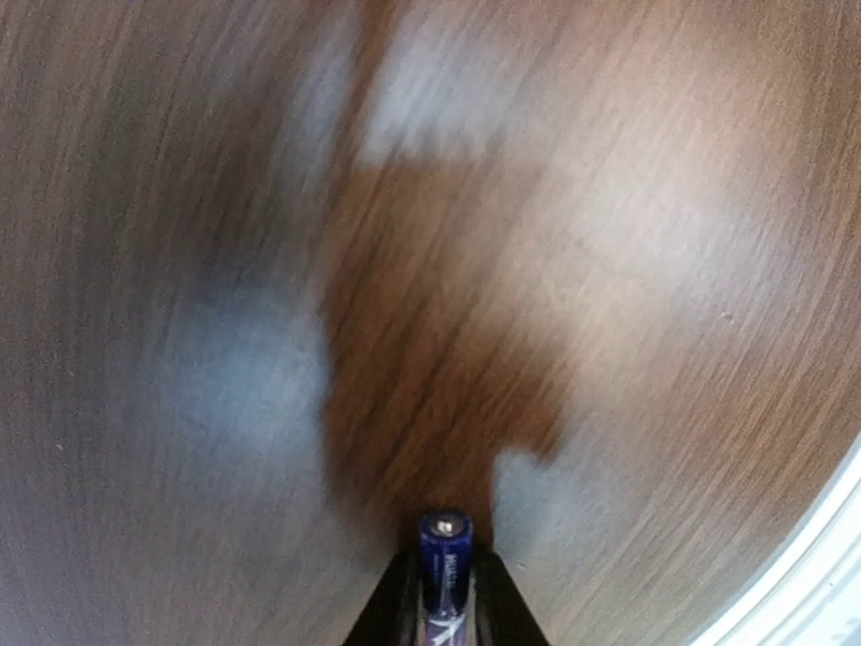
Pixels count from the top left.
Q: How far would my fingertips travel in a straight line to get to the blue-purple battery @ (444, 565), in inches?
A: Something like 0.5 inches.
